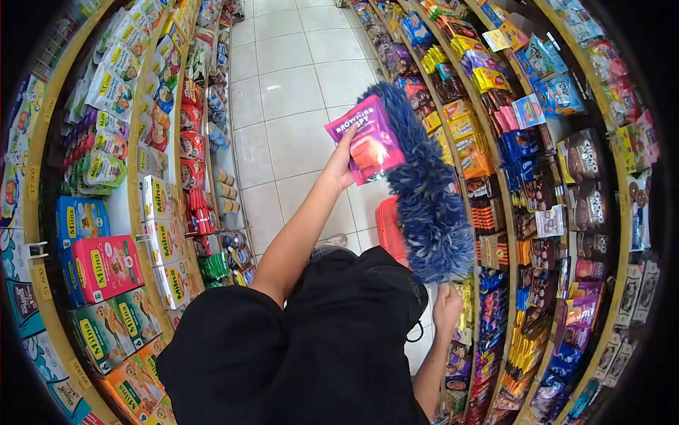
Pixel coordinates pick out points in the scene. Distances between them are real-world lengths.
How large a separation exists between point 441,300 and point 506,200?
51.2 cm

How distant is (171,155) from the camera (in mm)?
571

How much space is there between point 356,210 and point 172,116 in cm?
104.6

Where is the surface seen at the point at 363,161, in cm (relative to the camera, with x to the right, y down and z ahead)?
(5.8, -9.3, 38.9)

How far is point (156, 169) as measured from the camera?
0.50m

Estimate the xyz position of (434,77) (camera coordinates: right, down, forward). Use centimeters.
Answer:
(50.2, -66.1, 83.4)

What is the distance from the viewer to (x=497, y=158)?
606 mm

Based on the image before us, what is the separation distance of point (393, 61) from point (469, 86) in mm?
632

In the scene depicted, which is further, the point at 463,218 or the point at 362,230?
the point at 362,230

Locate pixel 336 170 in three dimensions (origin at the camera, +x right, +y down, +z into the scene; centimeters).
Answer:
(0.8, -8.0, 40.5)

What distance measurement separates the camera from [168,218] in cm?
48.9

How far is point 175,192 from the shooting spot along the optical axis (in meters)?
0.55

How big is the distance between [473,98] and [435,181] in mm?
576

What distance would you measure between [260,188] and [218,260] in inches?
22.41

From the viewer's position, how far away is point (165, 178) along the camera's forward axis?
54.3cm

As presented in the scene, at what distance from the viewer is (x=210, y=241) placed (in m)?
0.80

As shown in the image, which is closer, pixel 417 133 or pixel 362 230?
pixel 417 133

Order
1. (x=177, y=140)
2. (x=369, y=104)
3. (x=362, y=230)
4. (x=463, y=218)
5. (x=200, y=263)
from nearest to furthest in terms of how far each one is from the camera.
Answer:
(x=463, y=218)
(x=369, y=104)
(x=177, y=140)
(x=200, y=263)
(x=362, y=230)

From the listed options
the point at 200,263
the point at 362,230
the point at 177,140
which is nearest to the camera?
the point at 177,140

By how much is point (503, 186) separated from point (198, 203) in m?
1.12

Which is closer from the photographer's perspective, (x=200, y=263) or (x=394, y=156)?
(x=394, y=156)

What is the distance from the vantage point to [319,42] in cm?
127.2

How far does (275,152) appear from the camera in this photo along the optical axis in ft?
3.99
